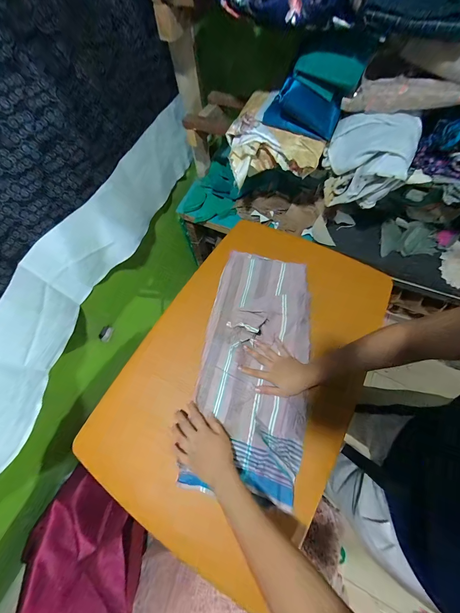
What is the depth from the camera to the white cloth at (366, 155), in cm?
58.4
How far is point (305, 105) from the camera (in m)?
0.525
